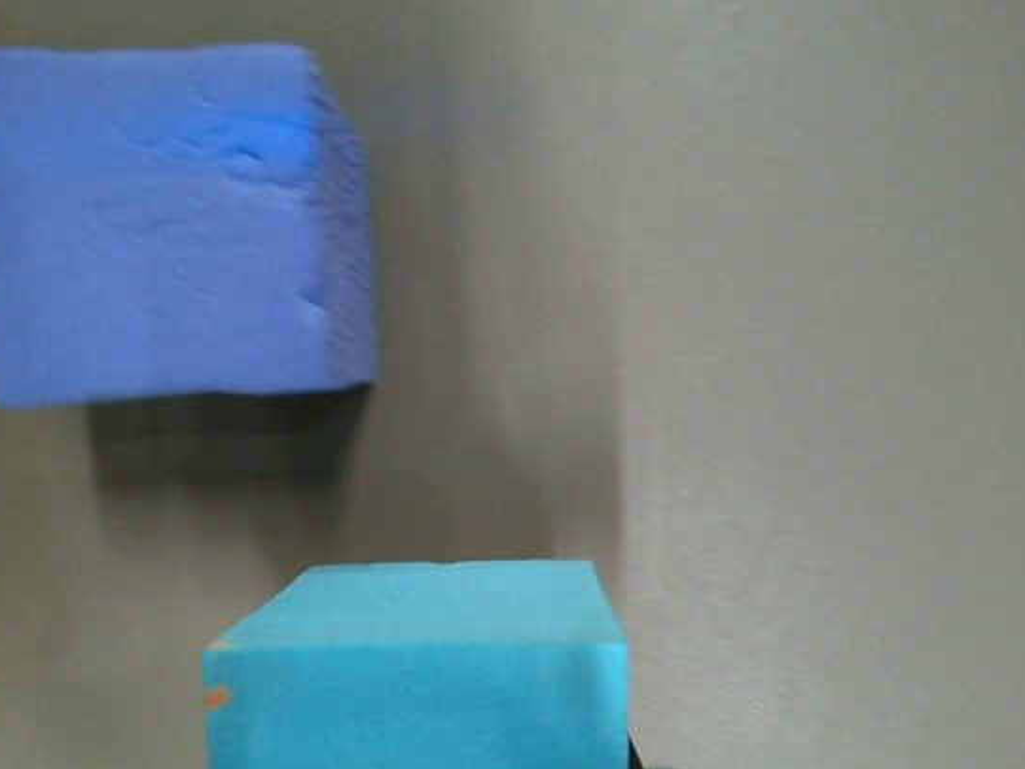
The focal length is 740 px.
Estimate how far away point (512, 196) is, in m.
0.179
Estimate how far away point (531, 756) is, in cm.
9.8
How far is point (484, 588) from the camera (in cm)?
13.9
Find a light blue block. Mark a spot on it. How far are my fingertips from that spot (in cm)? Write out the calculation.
Where the fingertips would meet: at (446, 724), depth ≈ 16.4 cm
Light blue block: at (421, 730), depth ≈ 9.7 cm
Forward = object depth - fingertip depth = 9.7 - 16.4 = -6.7 cm
Right of the fingertips ≈ 0.1 cm
Down from the fingertips ≈ -2.4 cm
Straight-line distance = sqrt(forward^2 + right^2 + down^2) = sqrt((-6.7)^2 + 0.1^2 + (-2.4)^2) = 7.1 cm
